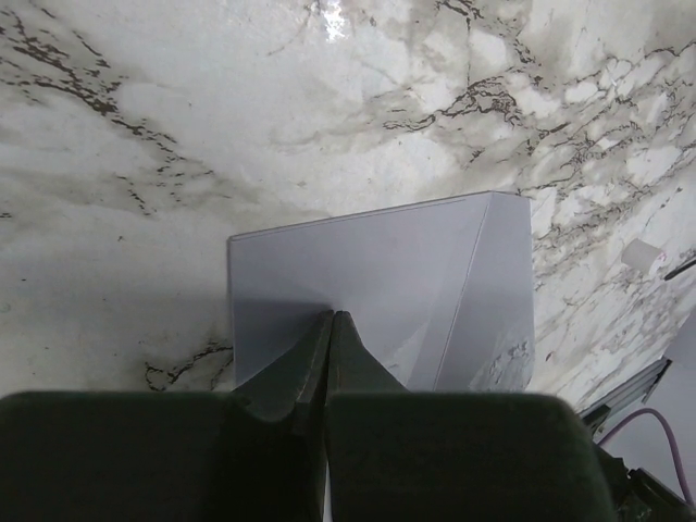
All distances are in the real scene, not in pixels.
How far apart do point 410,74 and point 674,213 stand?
0.328m

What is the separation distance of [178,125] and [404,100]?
0.065m

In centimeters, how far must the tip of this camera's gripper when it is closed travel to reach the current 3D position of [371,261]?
2.5

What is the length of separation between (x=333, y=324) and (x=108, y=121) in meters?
0.078

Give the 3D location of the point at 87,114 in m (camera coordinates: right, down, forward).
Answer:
(-0.052, -0.030, 0.083)

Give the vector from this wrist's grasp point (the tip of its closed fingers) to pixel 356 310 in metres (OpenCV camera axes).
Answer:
(0.008, -0.002, 0.010)

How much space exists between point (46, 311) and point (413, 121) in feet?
0.363

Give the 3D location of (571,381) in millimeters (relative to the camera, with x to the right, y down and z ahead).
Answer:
(211, 110, 406)

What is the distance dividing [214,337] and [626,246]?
30.6 cm

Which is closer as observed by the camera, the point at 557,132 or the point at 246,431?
the point at 246,431

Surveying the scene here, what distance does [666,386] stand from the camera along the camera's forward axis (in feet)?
2.287

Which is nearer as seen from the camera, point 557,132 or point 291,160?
point 291,160

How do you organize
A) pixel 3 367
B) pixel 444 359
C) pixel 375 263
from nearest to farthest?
pixel 3 367 → pixel 375 263 → pixel 444 359

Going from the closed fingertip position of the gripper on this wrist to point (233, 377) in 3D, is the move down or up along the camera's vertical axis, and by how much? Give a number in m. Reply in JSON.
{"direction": "down", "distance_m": 0.018}

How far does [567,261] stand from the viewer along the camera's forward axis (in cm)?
25.8

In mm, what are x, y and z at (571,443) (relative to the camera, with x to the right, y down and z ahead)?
(17, 13, 32)

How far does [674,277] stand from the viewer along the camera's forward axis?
452mm

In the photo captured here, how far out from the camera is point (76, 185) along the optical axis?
0.088 meters

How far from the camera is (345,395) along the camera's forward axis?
3.4 cm

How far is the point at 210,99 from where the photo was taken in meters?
0.095

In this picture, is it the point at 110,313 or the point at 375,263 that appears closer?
the point at 110,313

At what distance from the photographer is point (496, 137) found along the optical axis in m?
0.160

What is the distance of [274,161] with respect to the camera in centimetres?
11.1

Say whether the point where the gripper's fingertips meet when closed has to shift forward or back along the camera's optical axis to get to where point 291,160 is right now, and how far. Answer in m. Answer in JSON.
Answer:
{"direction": "back", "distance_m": 0.035}

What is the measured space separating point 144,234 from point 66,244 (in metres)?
0.016

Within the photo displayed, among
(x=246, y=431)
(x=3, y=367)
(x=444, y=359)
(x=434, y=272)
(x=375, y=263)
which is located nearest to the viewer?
(x=246, y=431)

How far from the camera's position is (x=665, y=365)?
69.2cm
